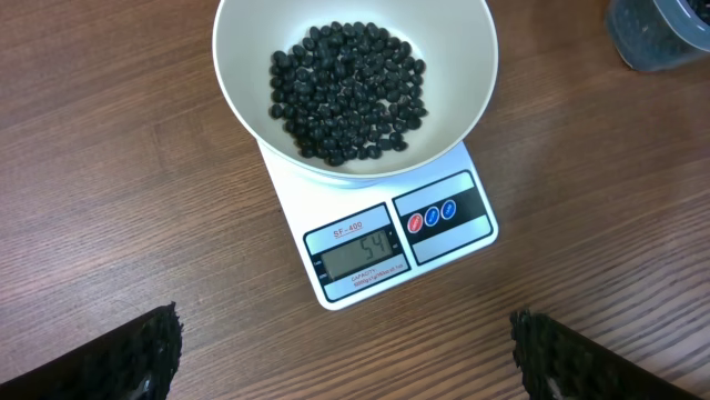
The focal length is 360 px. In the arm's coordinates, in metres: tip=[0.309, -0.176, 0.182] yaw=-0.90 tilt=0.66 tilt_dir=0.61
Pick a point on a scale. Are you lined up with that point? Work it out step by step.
Scale: pixel (385, 229)
Where the gripper would land if lowered straight down: (343, 294)
Error right in the picture ≈ 0.031 m
Error up in the picture ≈ 0.050 m
Picture right, in the arm's axes = (cos(yaw), sin(yaw)) = (cos(-0.90), sin(-0.90)) = (0.622, -0.783)
Picture up, in the arm's axes = (-sin(yaw), cos(yaw)) = (0.783, 0.622)
Move = error right × picture right + error up × picture up = 0.031 × (0.622, -0.783) + 0.050 × (0.783, 0.622) = (0.058, 0.007) m
Target = tip + move = (0.309, -0.176) + (0.058, 0.007) = (0.367, -0.169) m
Length of the move = √(0.058² + 0.007²) = 0.058 m
Lined up (within 0.02 m)? 0.058 ≥ 0.02, so no
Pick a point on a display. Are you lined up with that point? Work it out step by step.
Display: pixel (366, 250)
Where the gripper would land if lowered straight down: (343, 294)
Error right in the picture ≈ 0.016 m
Error up in the picture ≈ 0.033 m
Picture right, in the arm's axes = (cos(yaw), sin(yaw)) = (cos(-0.90), sin(-0.90)) = (0.622, -0.783)
Picture up, in the arm's axes = (-sin(yaw), cos(yaw)) = (0.783, 0.622)
Move = error right × picture right + error up × picture up = 0.016 × (0.622, -0.783) + 0.033 × (0.783, 0.622) = (0.036, 0.008) m
Target = tip + move = (0.309, -0.176) + (0.036, 0.008) = (0.345, -0.168) m
Length of the move = √(0.036² + 0.008²) = 0.037 m
Lined up (within 0.02 m)? 0.037 ≥ 0.02, so no
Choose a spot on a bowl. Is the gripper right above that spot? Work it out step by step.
Bowl: pixel (447, 28)
Where the gripper would land if lowered straight down: (343, 294)
Error right in the picture ≈ 0.068 m
Error up in the picture ≈ 0.184 m
Picture right, in the arm's axes = (cos(yaw), sin(yaw)) = (cos(-0.90), sin(-0.90)) = (0.622, -0.783)
Picture up, in the arm's axes = (-sin(yaw), cos(yaw)) = (0.783, 0.622)
Move = error right × picture right + error up × picture up = 0.068 × (0.622, -0.783) + 0.184 × (0.783, 0.622) = (0.186, 0.061) m
Target = tip + move = (0.309, -0.176) + (0.186, 0.061) = (0.495, -0.115) m
Length of the move = √(0.186² + 0.061²) = 0.196 m
Lined up (within 0.02 m)? 0.196 ≥ 0.02, so no
